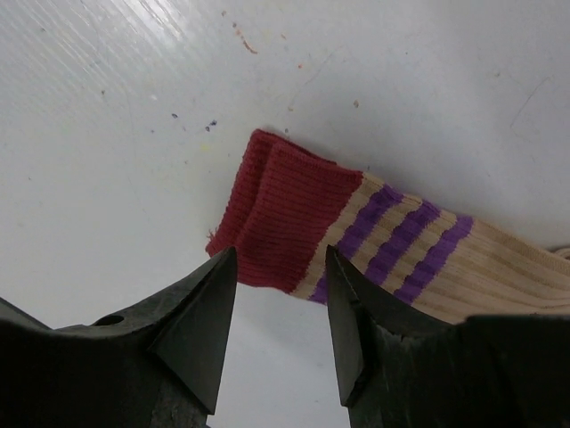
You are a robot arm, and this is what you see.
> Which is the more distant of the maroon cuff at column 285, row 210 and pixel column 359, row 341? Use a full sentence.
Of the maroon cuff at column 285, row 210 and pixel column 359, row 341, the camera is farther from the maroon cuff at column 285, row 210.
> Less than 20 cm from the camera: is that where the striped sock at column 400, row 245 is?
Yes.
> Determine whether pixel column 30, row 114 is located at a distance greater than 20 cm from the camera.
No.
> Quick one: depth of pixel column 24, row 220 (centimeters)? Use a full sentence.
From the lens, pixel column 24, row 220 is about 18.4 cm away.
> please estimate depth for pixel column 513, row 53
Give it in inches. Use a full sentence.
Looking through the camera, pixel column 513, row 53 is about 5.3 in away.
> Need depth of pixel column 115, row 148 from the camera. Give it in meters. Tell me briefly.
Pixel column 115, row 148 sits 0.161 m from the camera.
